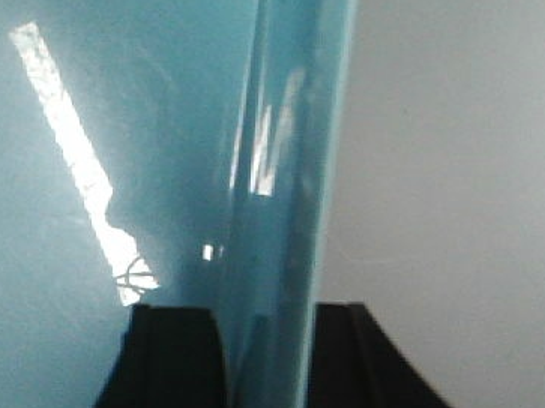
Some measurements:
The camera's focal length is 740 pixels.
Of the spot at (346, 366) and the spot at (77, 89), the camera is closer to the spot at (346, 366).
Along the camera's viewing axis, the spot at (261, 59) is 165 millimetres out.
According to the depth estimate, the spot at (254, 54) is 168 millimetres from the camera.
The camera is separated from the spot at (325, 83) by 199 millimetres.
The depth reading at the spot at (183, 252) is 179 millimetres.
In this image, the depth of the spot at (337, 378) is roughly 89 millimetres.
